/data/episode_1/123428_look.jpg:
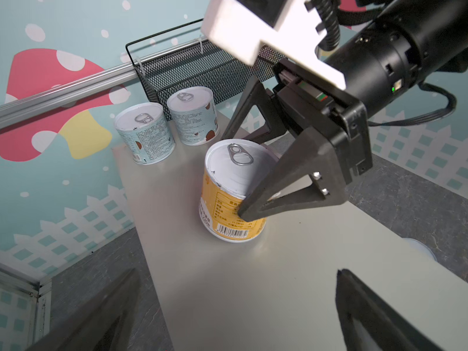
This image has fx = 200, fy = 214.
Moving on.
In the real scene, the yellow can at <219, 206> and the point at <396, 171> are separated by 30.1 in, point to point.
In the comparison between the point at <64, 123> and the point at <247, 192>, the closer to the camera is the point at <247, 192>.
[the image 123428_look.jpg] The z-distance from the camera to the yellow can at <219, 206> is 6.5 in.
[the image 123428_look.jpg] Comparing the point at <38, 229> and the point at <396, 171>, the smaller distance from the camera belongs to the point at <38, 229>.
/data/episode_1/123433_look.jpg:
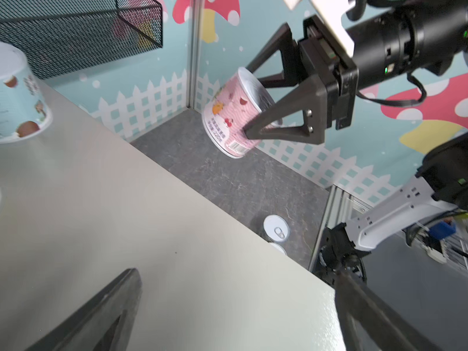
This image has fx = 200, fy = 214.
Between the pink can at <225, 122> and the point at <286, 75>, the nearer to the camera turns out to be the pink can at <225, 122>.
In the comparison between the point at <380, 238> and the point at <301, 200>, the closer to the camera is the point at <380, 238>.
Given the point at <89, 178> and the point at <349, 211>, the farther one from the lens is the point at <349, 211>.
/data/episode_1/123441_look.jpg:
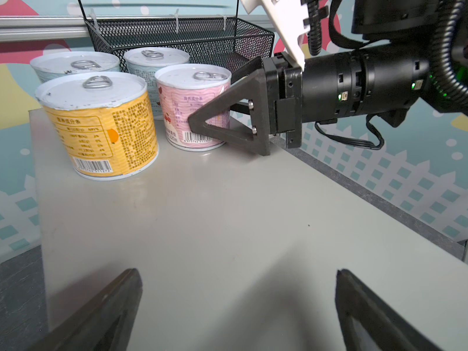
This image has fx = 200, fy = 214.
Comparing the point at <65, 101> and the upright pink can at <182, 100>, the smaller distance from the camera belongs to the point at <65, 101>.
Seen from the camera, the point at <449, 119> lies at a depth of 19.9 in.
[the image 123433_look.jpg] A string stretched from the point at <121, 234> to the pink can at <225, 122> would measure 5.5 in.
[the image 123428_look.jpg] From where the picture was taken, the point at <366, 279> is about 6.6 in away.
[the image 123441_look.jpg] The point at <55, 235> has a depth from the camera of 5.1 in.
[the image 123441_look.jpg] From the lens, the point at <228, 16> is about 20.1 in away.
